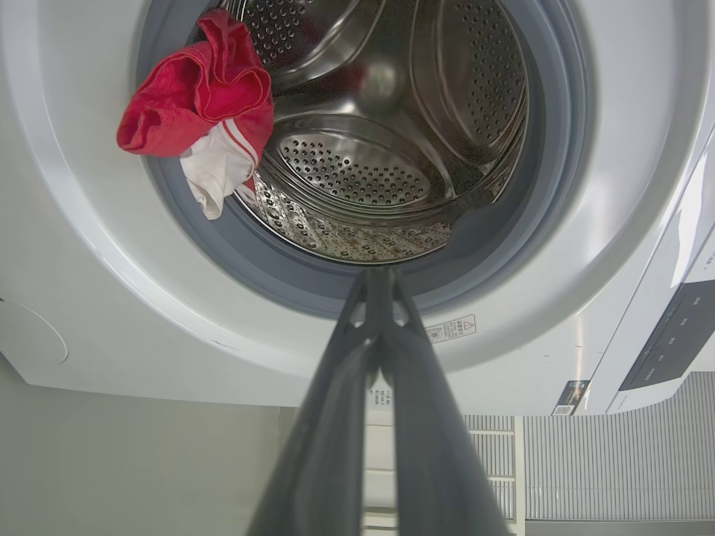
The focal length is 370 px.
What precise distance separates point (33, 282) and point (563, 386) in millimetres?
569

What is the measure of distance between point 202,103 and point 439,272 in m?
0.255

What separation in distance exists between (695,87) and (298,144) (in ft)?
1.963

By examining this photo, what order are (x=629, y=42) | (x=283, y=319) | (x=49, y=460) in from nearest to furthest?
(x=629, y=42), (x=283, y=319), (x=49, y=460)

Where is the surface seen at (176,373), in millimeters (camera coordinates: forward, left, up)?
(443, 212, -123)

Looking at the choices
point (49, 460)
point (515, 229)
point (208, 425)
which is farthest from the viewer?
point (208, 425)

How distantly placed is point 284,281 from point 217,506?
103.5 cm

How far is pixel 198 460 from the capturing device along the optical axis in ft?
3.249

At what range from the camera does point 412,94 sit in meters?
0.607

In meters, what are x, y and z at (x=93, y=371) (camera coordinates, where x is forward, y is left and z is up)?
(0.465, 0.323, -0.127)

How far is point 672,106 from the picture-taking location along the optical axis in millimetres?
234

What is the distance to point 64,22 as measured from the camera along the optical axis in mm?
254

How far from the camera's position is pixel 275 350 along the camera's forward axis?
0.422 metres

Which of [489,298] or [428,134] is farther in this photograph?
[428,134]

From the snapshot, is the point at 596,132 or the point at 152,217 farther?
the point at 152,217

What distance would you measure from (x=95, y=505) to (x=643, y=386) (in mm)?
874

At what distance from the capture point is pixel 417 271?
392mm

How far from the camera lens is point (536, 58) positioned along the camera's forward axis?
0.232 m

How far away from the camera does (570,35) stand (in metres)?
0.224

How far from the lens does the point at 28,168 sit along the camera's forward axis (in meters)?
0.304

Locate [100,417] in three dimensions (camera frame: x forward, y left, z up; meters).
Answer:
(0.672, 0.455, -0.265)

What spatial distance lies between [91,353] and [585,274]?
54.0 cm

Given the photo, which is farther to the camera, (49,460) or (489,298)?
(49,460)
